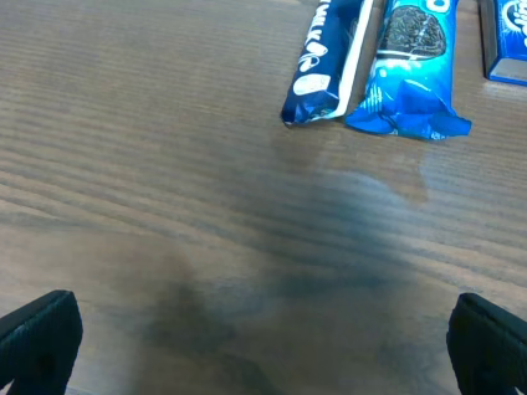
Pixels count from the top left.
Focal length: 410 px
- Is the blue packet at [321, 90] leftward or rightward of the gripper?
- Right
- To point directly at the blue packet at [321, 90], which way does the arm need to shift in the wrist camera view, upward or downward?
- Up
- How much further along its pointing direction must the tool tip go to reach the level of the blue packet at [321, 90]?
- 5.3 in
